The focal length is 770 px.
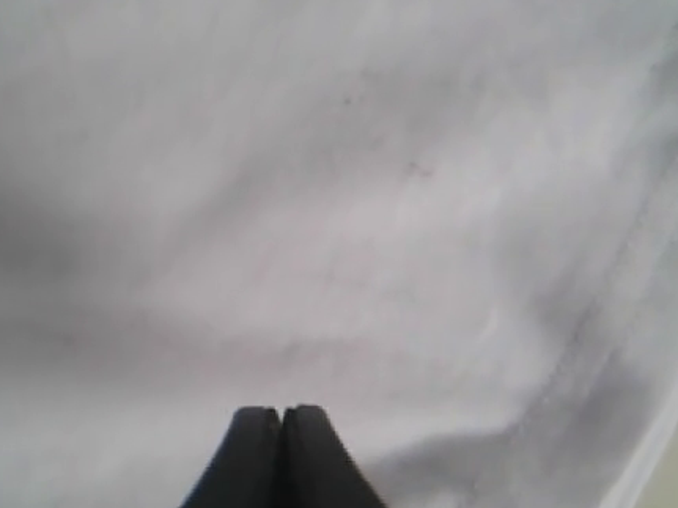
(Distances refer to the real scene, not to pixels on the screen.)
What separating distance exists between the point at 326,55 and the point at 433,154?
3.1 centimetres

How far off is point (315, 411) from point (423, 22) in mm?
89

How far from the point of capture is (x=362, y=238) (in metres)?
0.167

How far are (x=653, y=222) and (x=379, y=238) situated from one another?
0.181ft

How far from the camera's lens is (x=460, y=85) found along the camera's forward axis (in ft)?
0.540

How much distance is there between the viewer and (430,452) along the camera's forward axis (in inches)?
6.66

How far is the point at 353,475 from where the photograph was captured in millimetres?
94

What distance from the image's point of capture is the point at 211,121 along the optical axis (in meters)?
0.167

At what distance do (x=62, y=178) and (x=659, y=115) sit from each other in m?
0.127

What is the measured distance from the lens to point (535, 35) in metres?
0.164

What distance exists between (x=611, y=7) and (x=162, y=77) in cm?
9.4

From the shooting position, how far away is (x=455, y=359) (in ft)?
0.550

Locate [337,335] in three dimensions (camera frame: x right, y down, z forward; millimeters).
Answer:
(0, 18, 168)

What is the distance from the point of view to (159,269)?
0.169 metres

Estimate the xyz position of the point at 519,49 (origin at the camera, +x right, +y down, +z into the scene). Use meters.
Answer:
(0.037, -0.042, 0.164)

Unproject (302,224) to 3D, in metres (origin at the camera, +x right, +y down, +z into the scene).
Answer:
(-0.008, -0.006, 0.167)

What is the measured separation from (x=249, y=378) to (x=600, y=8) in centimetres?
10.6

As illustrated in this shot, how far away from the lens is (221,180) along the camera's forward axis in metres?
0.167
